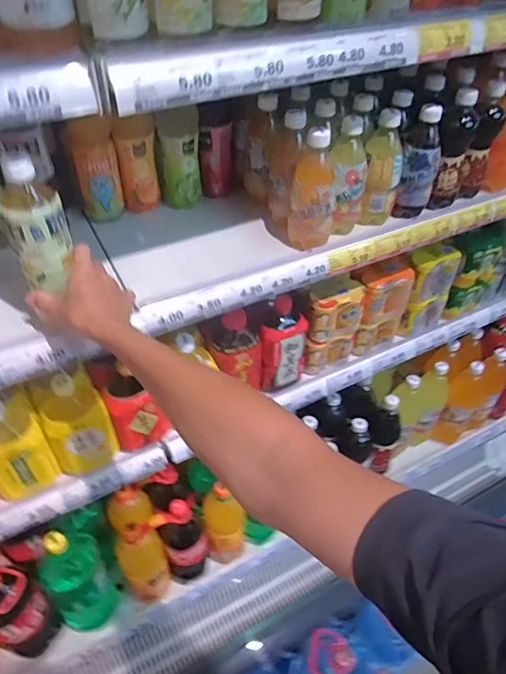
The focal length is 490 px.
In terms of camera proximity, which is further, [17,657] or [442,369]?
[442,369]

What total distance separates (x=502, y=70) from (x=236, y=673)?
1378mm

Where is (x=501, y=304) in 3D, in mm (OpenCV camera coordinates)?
(578, -77, 1135)

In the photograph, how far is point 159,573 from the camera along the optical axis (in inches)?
38.34

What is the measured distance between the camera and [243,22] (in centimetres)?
50.1

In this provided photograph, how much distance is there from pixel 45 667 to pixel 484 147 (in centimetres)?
127.0

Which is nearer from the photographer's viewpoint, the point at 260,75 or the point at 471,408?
the point at 260,75

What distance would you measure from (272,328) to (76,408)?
1.173ft

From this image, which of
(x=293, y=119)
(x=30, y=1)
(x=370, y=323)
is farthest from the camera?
(x=370, y=323)

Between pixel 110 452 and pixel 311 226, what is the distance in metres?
0.49

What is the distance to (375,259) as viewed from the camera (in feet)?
2.66

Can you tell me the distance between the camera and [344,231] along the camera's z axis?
773 millimetres

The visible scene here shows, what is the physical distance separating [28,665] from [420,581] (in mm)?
1027

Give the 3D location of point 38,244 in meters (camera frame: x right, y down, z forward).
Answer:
(-0.234, -0.101, 0.540)

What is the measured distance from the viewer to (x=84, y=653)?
1.00m

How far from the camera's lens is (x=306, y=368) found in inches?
37.98

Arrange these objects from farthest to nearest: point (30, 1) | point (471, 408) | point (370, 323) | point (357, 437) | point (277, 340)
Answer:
point (471, 408) > point (357, 437) > point (370, 323) > point (277, 340) > point (30, 1)

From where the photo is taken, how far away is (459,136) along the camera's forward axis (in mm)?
786

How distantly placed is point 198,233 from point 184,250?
0.05 meters

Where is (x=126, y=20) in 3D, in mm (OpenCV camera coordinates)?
(-116, -292, 458)

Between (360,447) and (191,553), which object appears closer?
(191,553)

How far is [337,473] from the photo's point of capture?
1.104 ft

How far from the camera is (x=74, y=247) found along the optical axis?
595 mm
